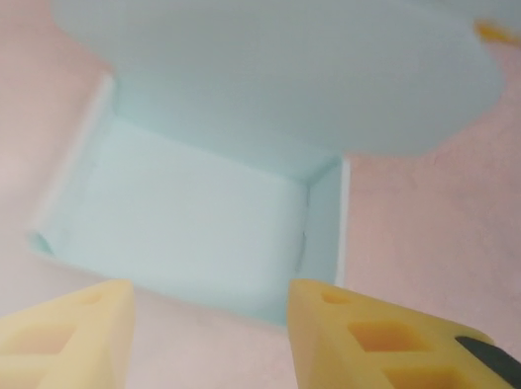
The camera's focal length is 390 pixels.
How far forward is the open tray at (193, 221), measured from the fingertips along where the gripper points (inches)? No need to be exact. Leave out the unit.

5

